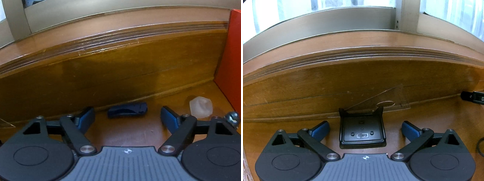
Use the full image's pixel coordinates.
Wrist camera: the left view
Input: How long is the dark blue folding knife at (127, 110), measured along its longest visible side in inches? Round it.
Output: Approx. 2 inches.
Input: Please report the distance between the lens and the dark blue folding knife at (127, 110). Use inches. Round it.
Output: Approx. 6 inches.
Input: The metal bolt at (232, 119) is how far from the camera in inches? Round it.
Output: Approx. 5 inches.
Input: I'd like to know the distance between the dark blue folding knife at (127, 110) and the metal bolt at (232, 119). Use inches. Round it.
Output: Approx. 5 inches.
